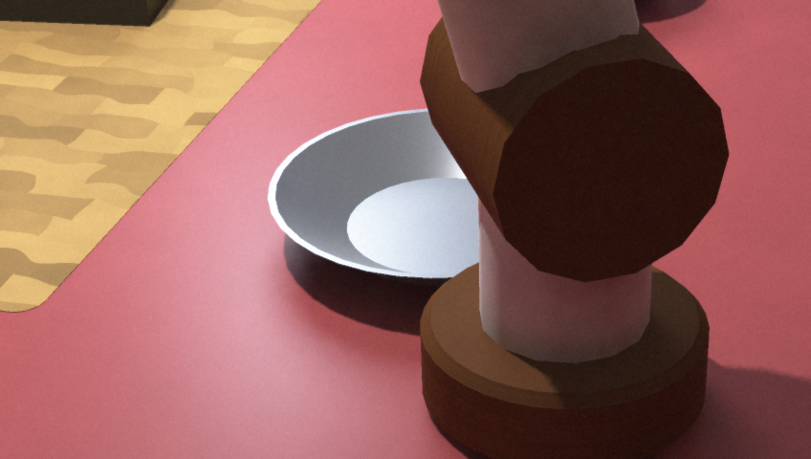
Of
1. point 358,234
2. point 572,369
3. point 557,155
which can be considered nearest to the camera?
point 557,155

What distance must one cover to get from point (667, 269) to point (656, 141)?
0.596 ft

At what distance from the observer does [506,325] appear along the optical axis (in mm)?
632

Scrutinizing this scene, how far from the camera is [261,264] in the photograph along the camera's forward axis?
76.2cm

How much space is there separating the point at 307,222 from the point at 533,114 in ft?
0.736

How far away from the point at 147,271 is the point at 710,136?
0.930 ft

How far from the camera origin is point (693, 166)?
58.4 cm

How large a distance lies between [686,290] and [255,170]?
251 mm

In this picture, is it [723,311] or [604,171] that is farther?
[723,311]

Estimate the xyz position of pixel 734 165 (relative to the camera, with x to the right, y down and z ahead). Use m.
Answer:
(0.155, -0.030, 0.826)

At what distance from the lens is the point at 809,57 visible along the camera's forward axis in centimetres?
92.7

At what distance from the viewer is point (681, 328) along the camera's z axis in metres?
0.646

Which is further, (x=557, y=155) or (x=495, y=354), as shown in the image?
(x=495, y=354)

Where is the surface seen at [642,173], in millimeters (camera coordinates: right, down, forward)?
(78, -19, 580)

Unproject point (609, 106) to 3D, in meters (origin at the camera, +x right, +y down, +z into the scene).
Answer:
(0.066, -0.040, 0.564)

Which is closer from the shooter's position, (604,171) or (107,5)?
(604,171)

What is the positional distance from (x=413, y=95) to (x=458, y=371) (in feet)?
0.980

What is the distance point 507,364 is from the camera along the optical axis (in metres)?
0.629

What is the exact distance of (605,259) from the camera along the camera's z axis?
59.3 cm

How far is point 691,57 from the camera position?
3.055 ft

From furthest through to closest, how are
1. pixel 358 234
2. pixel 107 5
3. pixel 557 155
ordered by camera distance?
pixel 107 5 → pixel 358 234 → pixel 557 155

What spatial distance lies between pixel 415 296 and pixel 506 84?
18.0 centimetres

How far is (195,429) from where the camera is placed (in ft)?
2.166
